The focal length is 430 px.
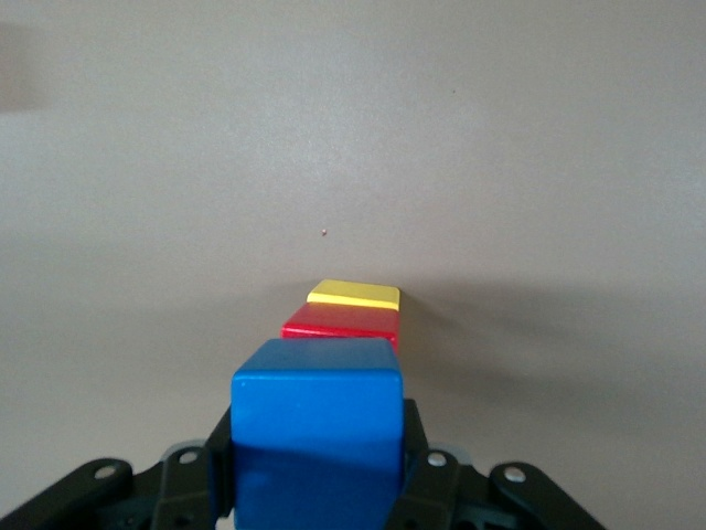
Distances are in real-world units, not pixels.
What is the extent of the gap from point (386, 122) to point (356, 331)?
14.2 cm

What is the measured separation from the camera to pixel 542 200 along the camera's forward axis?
255 millimetres

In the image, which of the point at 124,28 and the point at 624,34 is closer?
the point at 624,34

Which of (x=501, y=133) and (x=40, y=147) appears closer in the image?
(x=501, y=133)

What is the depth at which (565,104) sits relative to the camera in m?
0.247

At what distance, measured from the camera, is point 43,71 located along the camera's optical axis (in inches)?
10.76

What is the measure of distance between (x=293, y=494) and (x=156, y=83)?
0.840 feet

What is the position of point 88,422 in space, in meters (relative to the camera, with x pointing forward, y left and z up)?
(0.303, 0.191, -0.112)

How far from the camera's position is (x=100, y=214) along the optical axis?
0.282 meters

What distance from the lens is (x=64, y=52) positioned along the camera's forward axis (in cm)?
27.0

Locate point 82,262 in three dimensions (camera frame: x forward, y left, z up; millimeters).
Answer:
(288, 186, 3)

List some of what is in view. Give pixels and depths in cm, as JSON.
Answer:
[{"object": "red block", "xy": [340, 324], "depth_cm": 18.1}, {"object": "yellow block", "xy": [353, 295], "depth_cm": 23.5}, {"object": "blue block", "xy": [314, 425], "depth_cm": 12.1}]

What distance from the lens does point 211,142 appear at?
0.883ft

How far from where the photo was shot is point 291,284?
27.6 cm

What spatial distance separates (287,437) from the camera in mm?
122

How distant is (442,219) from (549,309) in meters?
0.087

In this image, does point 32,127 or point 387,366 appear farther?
point 32,127

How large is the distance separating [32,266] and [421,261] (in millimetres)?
265
